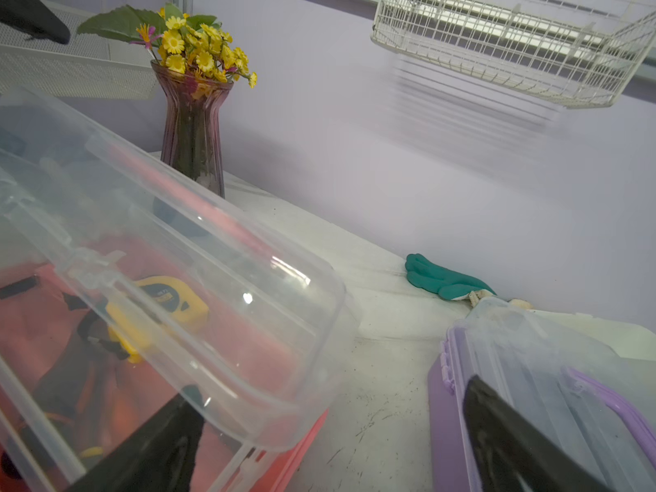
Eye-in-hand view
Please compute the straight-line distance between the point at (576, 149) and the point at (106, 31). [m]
0.67
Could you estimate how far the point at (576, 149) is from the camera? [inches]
17
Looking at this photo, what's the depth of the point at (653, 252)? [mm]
446
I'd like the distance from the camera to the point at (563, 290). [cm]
51
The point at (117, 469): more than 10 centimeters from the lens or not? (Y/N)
N
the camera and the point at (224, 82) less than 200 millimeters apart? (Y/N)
N
